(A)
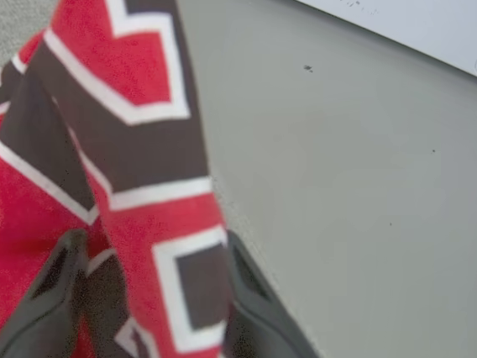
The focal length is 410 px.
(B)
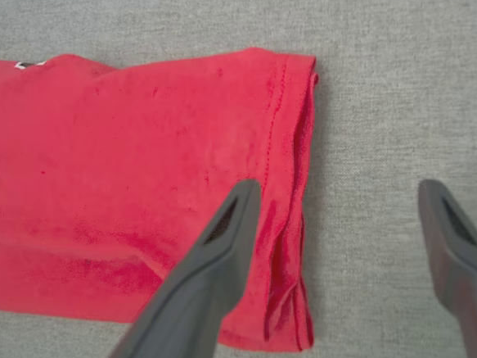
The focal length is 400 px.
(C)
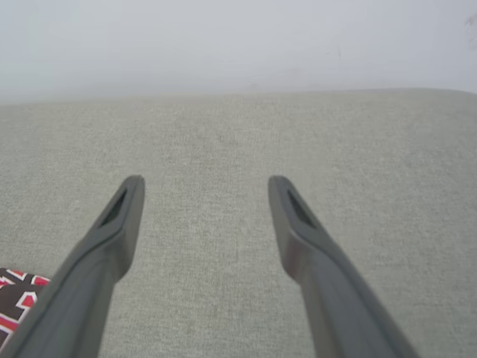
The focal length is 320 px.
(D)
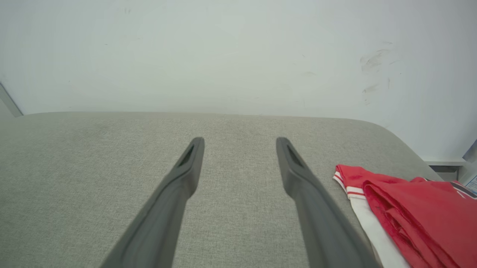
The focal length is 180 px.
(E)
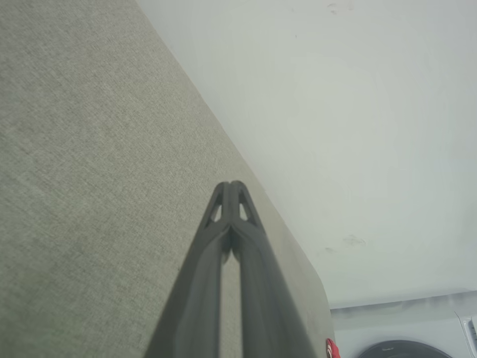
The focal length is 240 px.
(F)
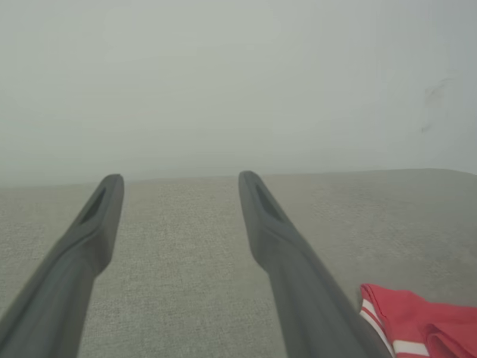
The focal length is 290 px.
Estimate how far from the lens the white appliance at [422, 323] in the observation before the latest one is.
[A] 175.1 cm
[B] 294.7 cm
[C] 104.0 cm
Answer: C
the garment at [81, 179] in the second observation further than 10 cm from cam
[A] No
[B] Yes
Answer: B
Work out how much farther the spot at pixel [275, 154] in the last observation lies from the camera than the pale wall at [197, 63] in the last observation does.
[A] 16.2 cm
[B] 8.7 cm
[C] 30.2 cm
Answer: A
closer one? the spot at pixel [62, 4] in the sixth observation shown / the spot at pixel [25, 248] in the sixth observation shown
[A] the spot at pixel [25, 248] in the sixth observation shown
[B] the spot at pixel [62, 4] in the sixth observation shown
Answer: A
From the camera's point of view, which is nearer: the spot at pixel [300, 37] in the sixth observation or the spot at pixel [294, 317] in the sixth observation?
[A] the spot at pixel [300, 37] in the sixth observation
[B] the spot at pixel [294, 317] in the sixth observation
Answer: B
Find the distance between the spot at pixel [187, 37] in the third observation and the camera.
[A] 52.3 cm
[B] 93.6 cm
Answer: A
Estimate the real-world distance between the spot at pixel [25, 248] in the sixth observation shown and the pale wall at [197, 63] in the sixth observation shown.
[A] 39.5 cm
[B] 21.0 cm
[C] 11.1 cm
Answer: A
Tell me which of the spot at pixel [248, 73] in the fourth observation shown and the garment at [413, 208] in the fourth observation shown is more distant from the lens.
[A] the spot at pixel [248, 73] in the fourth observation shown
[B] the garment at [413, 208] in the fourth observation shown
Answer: A
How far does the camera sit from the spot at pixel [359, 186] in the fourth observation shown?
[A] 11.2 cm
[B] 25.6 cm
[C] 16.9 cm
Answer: B
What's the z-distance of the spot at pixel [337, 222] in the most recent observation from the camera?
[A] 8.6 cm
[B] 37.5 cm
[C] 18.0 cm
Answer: B
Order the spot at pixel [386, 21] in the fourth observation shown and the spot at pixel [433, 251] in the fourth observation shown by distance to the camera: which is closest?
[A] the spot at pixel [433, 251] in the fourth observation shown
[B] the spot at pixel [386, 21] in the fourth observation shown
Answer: A
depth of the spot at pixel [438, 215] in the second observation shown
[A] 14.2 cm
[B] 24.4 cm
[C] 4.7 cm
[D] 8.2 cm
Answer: D
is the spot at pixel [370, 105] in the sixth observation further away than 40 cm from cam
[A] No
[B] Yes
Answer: B
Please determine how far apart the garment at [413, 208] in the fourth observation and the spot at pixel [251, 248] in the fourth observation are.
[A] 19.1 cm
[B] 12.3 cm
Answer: A
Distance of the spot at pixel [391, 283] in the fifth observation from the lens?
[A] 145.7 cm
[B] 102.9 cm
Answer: B
